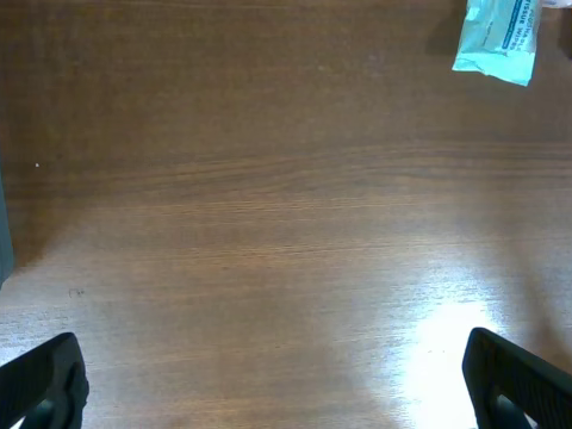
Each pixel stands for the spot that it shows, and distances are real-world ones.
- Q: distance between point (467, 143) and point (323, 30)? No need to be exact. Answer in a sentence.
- The straight-line distance between point (467, 143) and point (323, 30) is 18 centimeters.
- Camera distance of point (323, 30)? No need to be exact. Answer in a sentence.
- Point (323, 30) lies at roughly 36 centimeters from the camera.
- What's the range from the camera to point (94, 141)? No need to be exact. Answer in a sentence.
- In camera coordinates, point (94, 141) has a depth of 36 centimeters.
